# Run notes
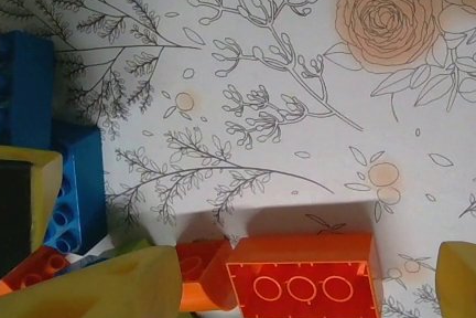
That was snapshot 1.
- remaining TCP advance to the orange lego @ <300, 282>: 6.4 cm.
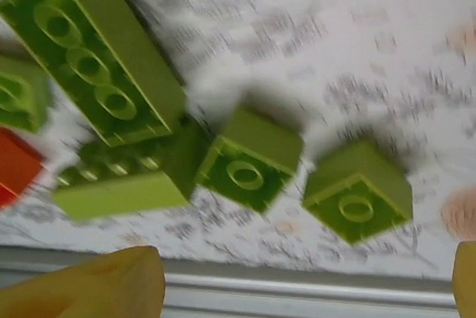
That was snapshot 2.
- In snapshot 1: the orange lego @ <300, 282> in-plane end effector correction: Left by 0.2 cm and down by 7.7 cm.
